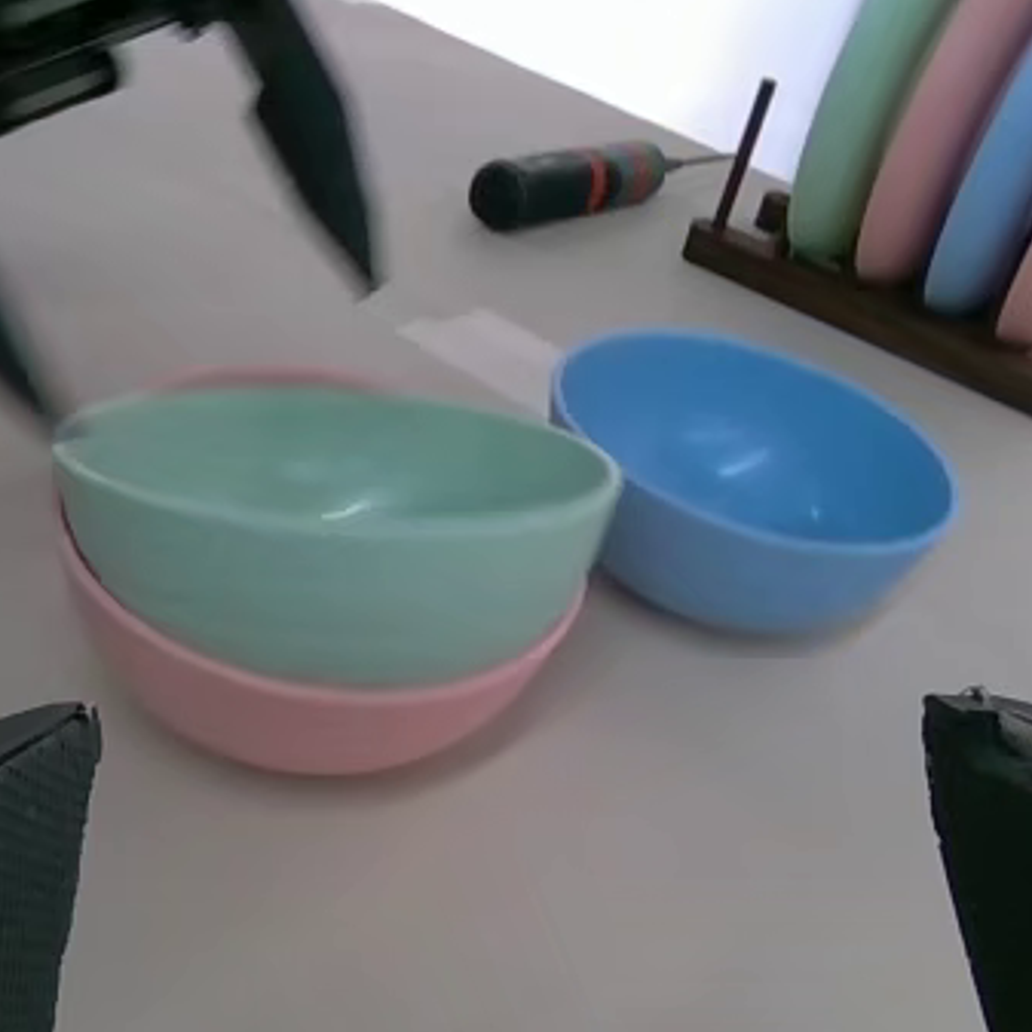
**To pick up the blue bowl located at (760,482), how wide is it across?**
0.113 metres

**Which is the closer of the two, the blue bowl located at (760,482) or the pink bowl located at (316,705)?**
the pink bowl

